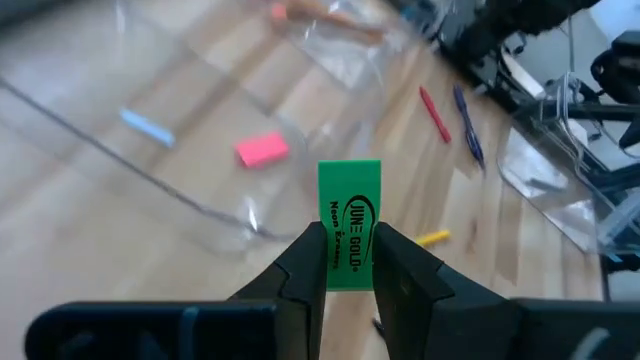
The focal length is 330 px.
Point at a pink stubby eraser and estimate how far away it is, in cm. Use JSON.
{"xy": [262, 150], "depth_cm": 28.9}
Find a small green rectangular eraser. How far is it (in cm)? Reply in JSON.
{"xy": [349, 225], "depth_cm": 10.0}
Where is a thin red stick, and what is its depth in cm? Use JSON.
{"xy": [432, 112], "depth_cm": 44.0}
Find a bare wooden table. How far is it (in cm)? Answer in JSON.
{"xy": [70, 251], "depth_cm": 20.2}
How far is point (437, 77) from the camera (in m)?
0.485
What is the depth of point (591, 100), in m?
0.503
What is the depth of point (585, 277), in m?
0.471
